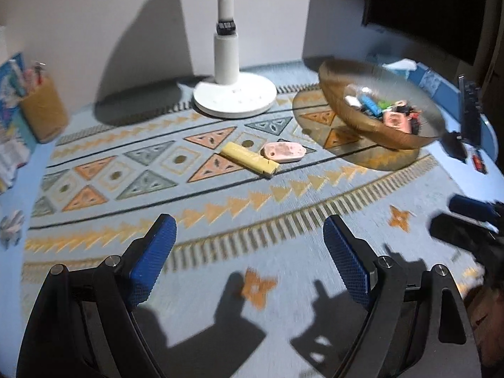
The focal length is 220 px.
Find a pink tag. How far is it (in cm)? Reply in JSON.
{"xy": [282, 152], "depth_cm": 28.7}
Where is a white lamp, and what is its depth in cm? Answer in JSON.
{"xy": [233, 93], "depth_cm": 38.4}
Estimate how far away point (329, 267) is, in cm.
18.9
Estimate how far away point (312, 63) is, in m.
0.51
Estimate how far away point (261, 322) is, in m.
0.15
